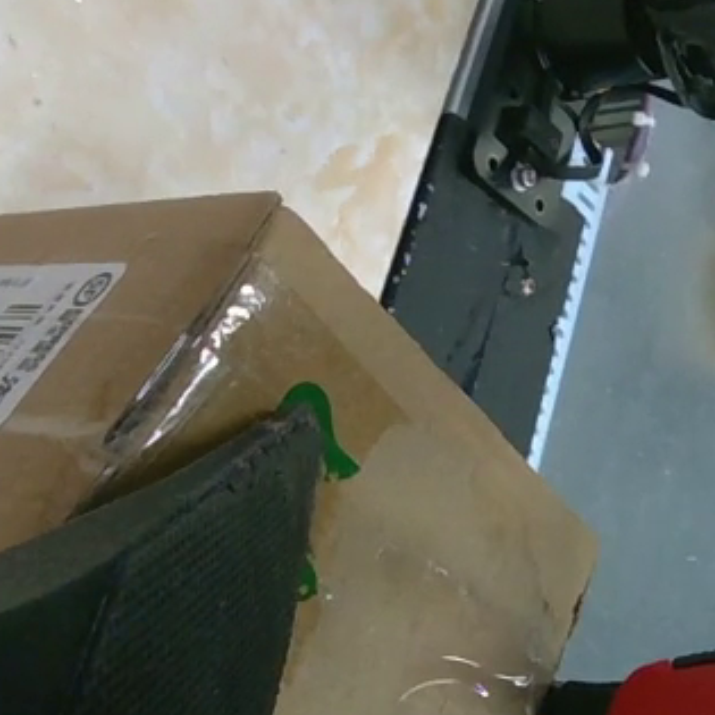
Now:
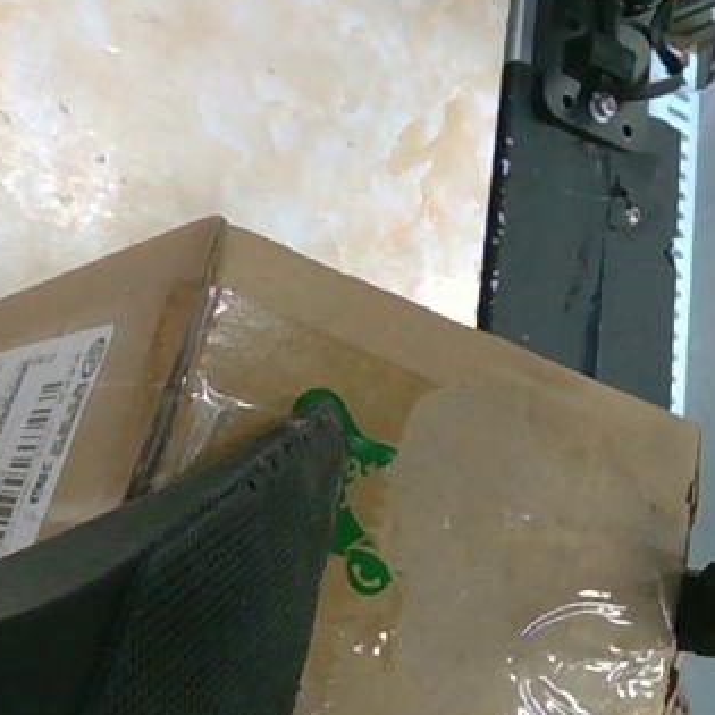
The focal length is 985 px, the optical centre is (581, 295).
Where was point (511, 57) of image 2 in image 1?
[449, 109]
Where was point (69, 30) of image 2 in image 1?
out of view
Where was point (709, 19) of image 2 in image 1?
[628, 121]
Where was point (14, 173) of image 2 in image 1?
out of view
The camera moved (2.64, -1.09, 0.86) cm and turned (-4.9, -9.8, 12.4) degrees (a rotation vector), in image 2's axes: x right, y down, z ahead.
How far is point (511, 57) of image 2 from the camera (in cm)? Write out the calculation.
Same point in image 1: (449, 109)
Lens distortion: small
With the camera's turn undone = (449, 109) rotated by (4.9, 9.8, -12.4) degrees = (570, 38)
Shift in x = 570 - 511 = 59 px
Pixels from centre = 570 - 581 = -11 px
Depth = (focal length × move right - pixels from centre × move ahead) / shift = (985 × 2.64 - (-11) × 0.86) / 59 = (2600.4 - (-9.46)) / 59 = 2609.86 / 59 = 44.2 cm
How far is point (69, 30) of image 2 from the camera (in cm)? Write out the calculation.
Same point in image 1: out of view, so can't triangulate
Estimated depth ≈ 30.5 cm
